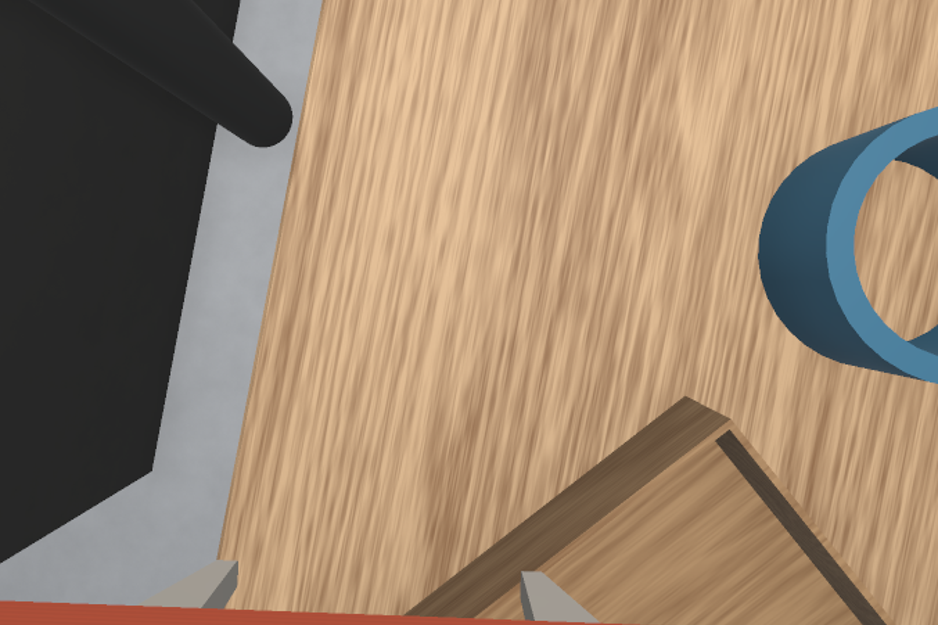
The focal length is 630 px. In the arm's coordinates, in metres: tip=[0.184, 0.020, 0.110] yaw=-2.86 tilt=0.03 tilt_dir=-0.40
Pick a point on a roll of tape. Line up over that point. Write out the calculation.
Roll of tape: at (823, 255)
Where the gripper would land: (426, 409)
Gap right in the picture ≈ 0.133 m
Gap up in the picture ≈ 0.067 m
Picture right, in the arm's axes = (cos(yaw), sin(yaw)) = (cos(-2.86), sin(-2.86)) = (-0.961, -0.278)
Picture up, in the arm's axes = (-sin(yaw), cos(yaw)) = (0.278, -0.961)
Move = gap right × picture right + gap up × picture up = 0.133 × (-0.961, -0.278) + 0.067 × (0.278, -0.961) = (-0.109, -0.101) m
Target = tip + move = (0.184, 0.020) + (-0.109, -0.101) = (0.075, -0.081) m
Distance to move = √((-0.109)² + (-0.101)²) = 0.149 m
Lined up already (within 0.02 m)? 0.149 ≥ 0.02, so no
